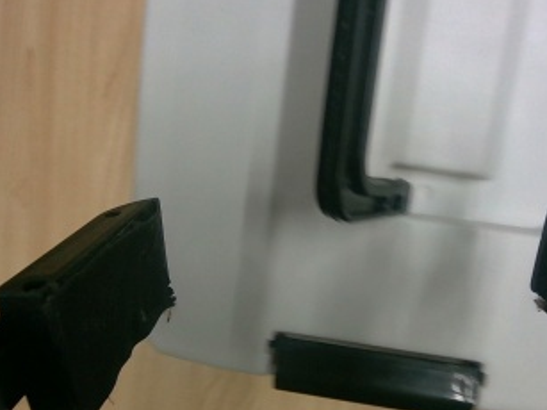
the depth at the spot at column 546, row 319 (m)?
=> The depth is 0.113 m.
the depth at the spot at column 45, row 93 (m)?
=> The depth is 0.292 m.
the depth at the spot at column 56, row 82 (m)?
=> The depth is 0.289 m.
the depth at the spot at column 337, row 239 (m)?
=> The depth is 0.125 m.
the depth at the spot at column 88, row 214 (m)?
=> The depth is 0.298 m.
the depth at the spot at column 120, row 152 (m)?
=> The depth is 0.288 m.
